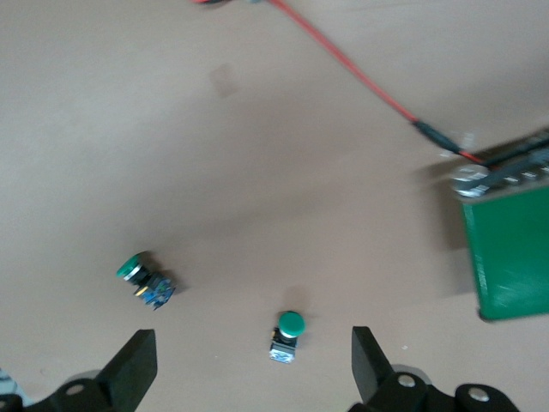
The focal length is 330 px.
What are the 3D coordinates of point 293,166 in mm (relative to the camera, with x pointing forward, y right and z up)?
(382, 19, 50)

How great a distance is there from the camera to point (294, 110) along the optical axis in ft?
1.157

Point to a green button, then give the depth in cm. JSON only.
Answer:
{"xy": [287, 337], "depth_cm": 47.0}

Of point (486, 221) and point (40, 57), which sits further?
point (40, 57)

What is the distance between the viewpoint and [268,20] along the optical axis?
316 mm

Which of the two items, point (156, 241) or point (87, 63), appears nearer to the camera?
point (87, 63)

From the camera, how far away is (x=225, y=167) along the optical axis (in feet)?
1.295

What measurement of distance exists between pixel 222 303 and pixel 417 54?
15.87 inches

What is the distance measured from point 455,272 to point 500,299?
74 millimetres

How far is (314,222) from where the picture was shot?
0.412m

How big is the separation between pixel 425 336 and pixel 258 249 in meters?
0.271

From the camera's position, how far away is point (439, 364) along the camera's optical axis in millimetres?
493

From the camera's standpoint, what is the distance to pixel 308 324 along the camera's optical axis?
0.493 meters

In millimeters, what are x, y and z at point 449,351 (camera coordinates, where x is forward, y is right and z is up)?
(478, 251, -206)

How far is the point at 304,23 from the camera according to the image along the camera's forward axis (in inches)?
12.30

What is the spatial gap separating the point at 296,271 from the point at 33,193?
0.376 meters

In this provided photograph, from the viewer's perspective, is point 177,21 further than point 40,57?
No

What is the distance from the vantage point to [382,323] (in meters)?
0.471
